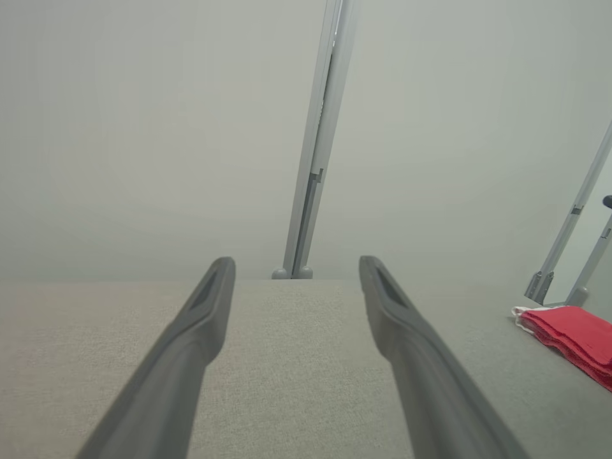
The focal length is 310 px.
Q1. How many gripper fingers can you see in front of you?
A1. There are two gripper fingers.

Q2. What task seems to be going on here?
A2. Possibly folding or stacking cloth

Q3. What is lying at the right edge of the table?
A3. A stack of folded red fabric

Q4. Of the folded red garment at x=602, y=347 and pixel x=358, y=53, which one is farther from the camera?
A4. pixel x=358, y=53

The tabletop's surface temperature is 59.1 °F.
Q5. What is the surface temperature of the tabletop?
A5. The tabletop's surface temperature is 59.1 °F.

